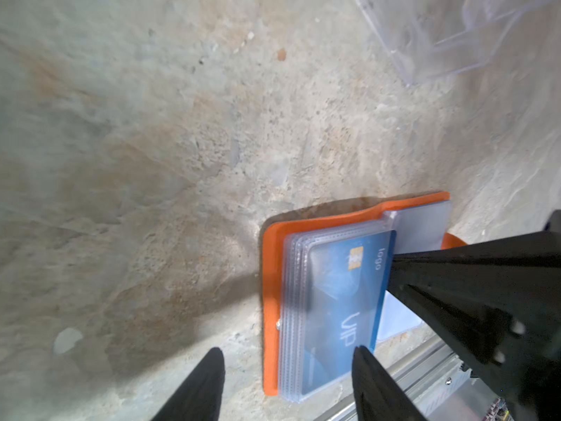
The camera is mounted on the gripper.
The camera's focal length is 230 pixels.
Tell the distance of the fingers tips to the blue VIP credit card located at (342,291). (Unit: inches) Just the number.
1.6
